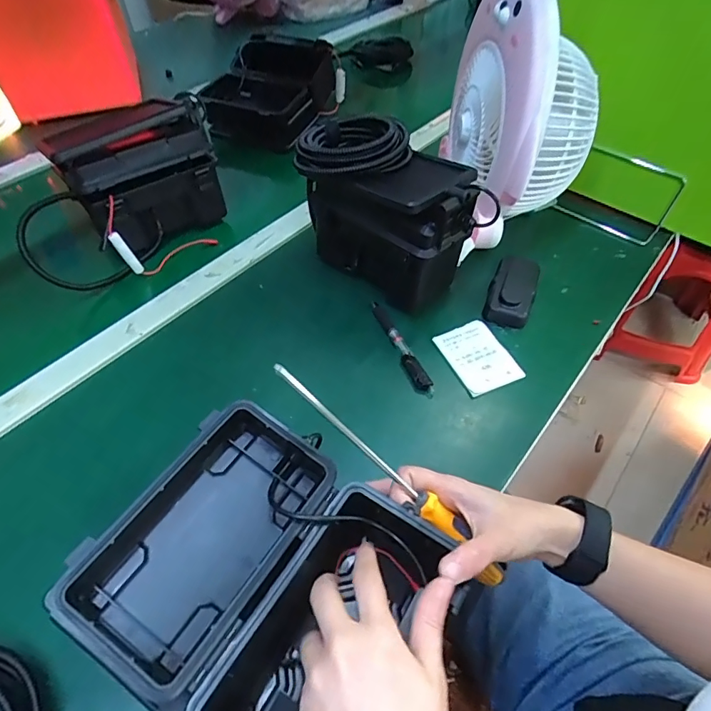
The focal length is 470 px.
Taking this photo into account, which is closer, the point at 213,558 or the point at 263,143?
the point at 213,558

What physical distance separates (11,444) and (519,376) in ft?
1.735

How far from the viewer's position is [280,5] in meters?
1.176

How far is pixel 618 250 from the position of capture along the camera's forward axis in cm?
62.1

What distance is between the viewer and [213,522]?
34.9 cm

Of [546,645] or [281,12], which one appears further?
[281,12]

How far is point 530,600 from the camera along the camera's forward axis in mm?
505

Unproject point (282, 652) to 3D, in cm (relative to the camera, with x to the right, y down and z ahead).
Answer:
(-5.5, 22.2, 35.3)

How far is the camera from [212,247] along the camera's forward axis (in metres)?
0.635

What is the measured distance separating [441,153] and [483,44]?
0.175 m

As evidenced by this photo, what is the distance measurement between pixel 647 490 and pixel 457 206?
1217 mm

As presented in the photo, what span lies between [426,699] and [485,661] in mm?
301

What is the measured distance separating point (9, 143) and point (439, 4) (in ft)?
3.481

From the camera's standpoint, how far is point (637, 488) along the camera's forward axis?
131.8 cm

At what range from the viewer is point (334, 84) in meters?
0.868

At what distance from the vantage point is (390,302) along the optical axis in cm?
57.0

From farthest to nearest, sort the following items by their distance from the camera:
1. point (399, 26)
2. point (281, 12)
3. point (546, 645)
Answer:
point (399, 26) → point (281, 12) → point (546, 645)

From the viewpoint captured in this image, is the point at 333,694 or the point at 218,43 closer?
the point at 333,694

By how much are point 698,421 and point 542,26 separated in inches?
44.82

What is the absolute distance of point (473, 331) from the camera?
1.763 feet

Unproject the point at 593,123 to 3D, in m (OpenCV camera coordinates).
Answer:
(0.261, -0.254, 0.518)

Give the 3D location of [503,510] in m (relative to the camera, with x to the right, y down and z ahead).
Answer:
(0.109, 0.113, 0.347)

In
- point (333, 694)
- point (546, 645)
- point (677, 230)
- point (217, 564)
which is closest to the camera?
point (333, 694)
